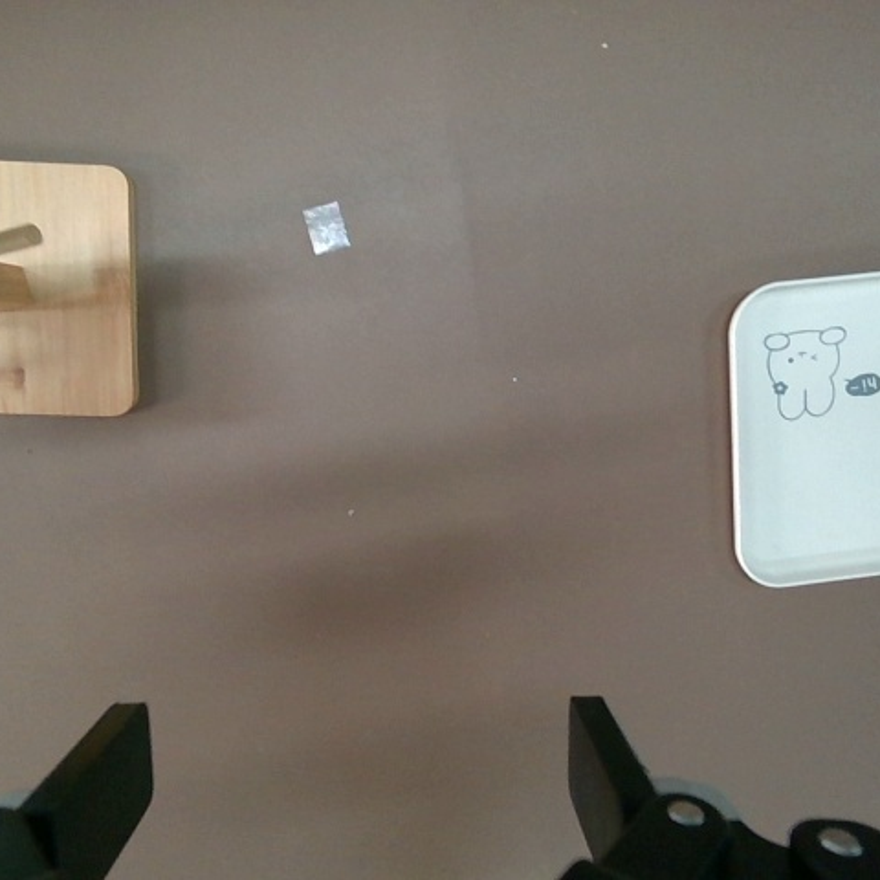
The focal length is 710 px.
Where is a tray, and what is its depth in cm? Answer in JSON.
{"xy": [857, 371], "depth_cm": 49.9}
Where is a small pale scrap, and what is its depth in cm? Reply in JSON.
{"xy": [323, 220], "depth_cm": 46.7}
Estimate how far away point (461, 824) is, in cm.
54.5
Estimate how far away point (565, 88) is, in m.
0.462
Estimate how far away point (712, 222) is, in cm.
48.1
